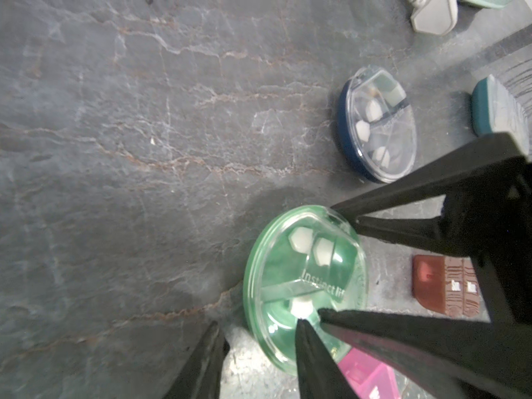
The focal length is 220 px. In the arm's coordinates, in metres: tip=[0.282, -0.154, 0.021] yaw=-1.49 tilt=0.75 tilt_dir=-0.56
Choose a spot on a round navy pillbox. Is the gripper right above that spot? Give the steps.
Round navy pillbox: pixel (380, 127)
Spot straight below the gripper: (256, 326)
Error right in the picture ≈ 0.099 m
Error up in the picture ≈ 0.103 m
Picture right, in the arm's axes = (cos(yaw), sin(yaw)) = (cos(-1.49), sin(-1.49)) = (0.081, -0.997)
Picture up, in the arm's axes = (-sin(yaw), cos(yaw)) = (0.997, 0.081)
Move = error right × picture right + error up × picture up = 0.099 × (0.081, -0.997) + 0.103 × (0.997, 0.081) = (0.111, -0.090) m
Goal = tip + move = (0.282, -0.154) + (0.111, -0.090) = (0.393, -0.244) m
Length of the move = √(0.111² + (-0.090)²) = 0.143 m
Lined up (within 0.02 m)? 0.143 ≥ 0.02, so no
